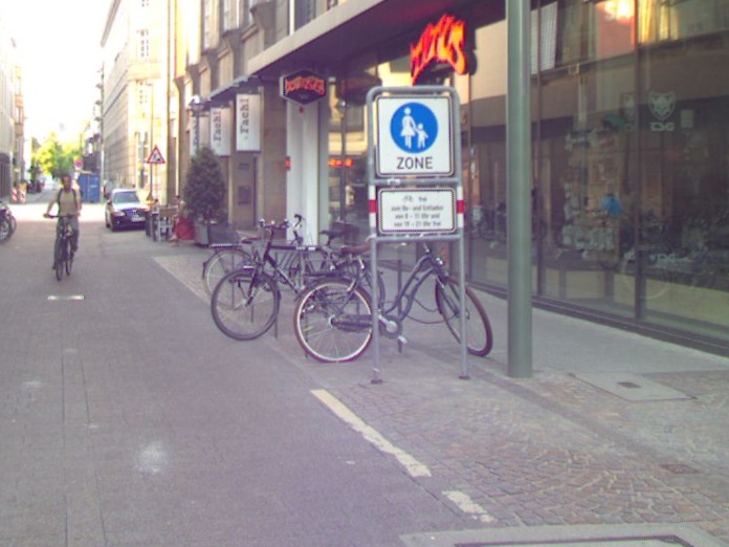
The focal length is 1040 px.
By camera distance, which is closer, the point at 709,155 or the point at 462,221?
the point at 462,221

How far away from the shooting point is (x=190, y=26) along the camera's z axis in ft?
145

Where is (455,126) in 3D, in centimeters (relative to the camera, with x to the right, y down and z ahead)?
(66, -109, 800)

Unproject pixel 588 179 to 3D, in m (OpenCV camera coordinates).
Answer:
(2.70, -1.16, 13.40)

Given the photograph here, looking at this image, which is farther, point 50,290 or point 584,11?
point 50,290

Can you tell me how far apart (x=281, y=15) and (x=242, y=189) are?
691 centimetres

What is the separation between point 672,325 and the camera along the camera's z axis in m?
10.1

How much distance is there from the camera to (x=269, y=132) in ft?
86.7

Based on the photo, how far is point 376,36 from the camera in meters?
17.2

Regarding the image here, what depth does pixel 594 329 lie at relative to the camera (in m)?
10.9

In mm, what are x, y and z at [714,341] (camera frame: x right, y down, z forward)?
(2919, 525, 9526)

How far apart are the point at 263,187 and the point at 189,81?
15.2 metres

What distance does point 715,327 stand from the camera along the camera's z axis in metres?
9.61

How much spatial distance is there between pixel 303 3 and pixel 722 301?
14.8 metres

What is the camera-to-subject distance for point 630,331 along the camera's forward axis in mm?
10620

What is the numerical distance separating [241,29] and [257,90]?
439cm

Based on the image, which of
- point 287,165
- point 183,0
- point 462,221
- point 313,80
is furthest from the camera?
point 183,0

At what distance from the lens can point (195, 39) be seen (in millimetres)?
42236

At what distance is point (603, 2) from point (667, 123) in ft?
9.06

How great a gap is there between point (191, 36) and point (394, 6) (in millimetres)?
30856

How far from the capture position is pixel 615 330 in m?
10.7

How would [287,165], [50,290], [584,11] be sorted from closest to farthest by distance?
[584,11]
[50,290]
[287,165]

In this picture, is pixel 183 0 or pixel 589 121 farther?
pixel 183 0
